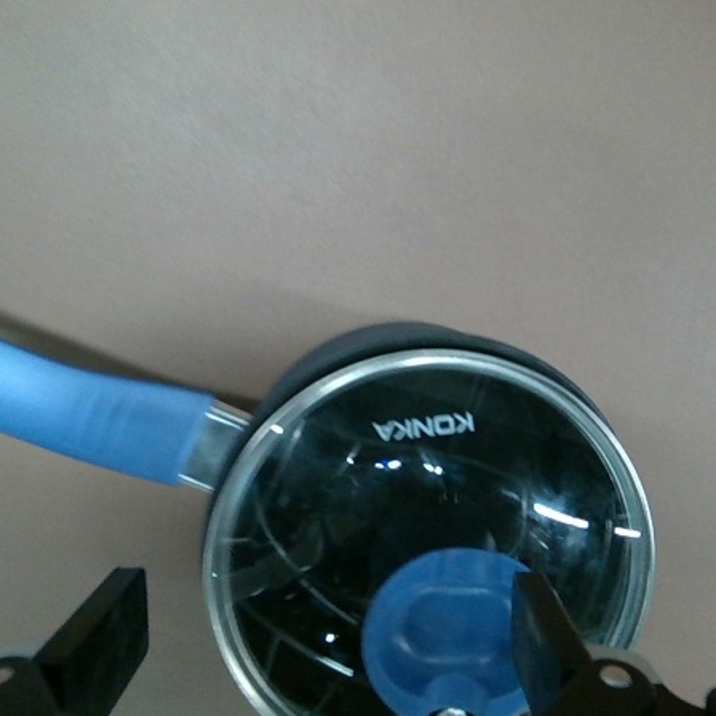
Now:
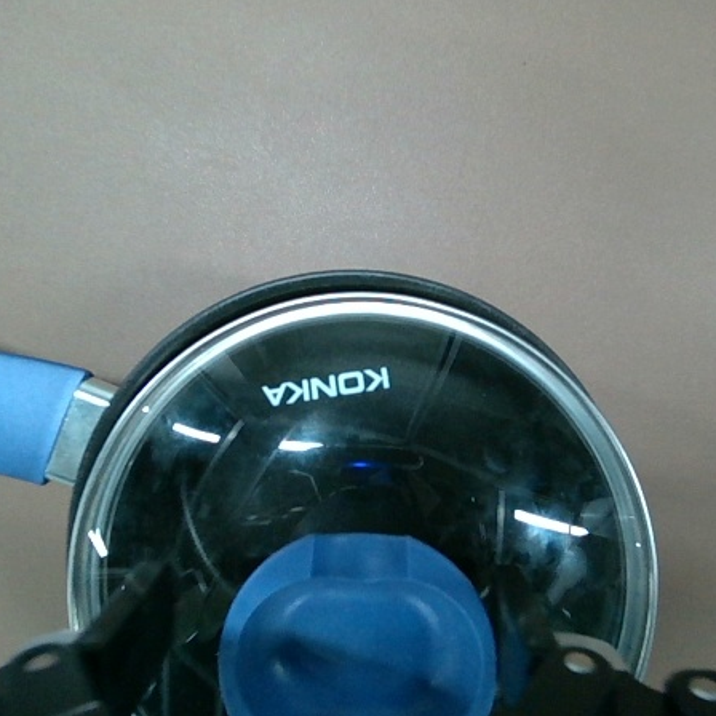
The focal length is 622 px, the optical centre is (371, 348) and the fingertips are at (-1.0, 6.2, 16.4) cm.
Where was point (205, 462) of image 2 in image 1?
[324, 480]
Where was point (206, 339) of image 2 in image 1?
[324, 381]
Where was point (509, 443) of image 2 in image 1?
[559, 474]
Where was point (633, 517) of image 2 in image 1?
[641, 531]
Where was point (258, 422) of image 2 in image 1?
[369, 452]
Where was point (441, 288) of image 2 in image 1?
[512, 350]
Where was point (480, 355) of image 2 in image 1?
[544, 407]
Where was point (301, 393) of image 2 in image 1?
[405, 432]
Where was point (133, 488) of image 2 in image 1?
[261, 494]
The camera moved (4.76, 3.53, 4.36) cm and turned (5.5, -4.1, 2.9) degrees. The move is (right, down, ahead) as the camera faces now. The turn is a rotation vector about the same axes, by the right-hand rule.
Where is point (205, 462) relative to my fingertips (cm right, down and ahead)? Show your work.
Match in image 1: (324, 480)
Lens distortion: small
Without the rotation = (324, 480) rotated by (-5.5, 4.1, -2.9) degrees = (376, 545)
Parallax in x = 376 - 205 = 171 px
Pixels from centre = 376 - 371 = 5 px
Depth = (focal length * move right - pixels from centre * move ahead) / parallax = (622 * 4.76 - 5 * 4.36) / 171 = (2960.72 - 21.8) / 171 = 2938.92 / 171 = 17.2 cm
Right of the camera = (x - centre x) * depth / focal length = (205 - 371) * 17.2 / 622 = -4.6 cm
Down from the camera = (y - centre y) * depth / focal length = (462 - 348) * 17.2 / 622 = 3.2 cm
Offset = (right, down, depth) - fingertips = (-4.6, 3.2, 17.2) - (-1.0, 6.2, 16.4) = (-3.6, -3.0, 0.8) cm
Is that point where the fingertips would close? no
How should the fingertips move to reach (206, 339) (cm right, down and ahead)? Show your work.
Match in image 1: (324, 381)
Lens distortion: small
Without the rotation = (324, 381) rotated by (-5.5, 4.1, -2.9) degrees = (372, 442)
Parallax in x = 372 - 206 = 166 px
Pixels from centre = 372 - 371 = 1 px
Depth = (focal length * move right - pixels from centre * move ahead) / parallax = (622 * 4.76 - 1 * 4.36) / 166 = (2960.72 - 4.36) / 166 = 2956.36 / 166 = 17.8 cm
Right of the camera = (x - centre x) * depth / focal length = (206 - 371) * 17.8 / 622 = -4.7 cm
Down from the camera = (y - centre y) * depth / focal length = (339 - 348) * 17.8 / 622 = -0.3 cm
Offset = (right, down, depth) - fingertips = (-4.7, -0.3, 17.8) - (-1.0, 6.2, 16.4) = (-3.7, -6.5, 1.4) cm
Is that point where the fingertips would close? no
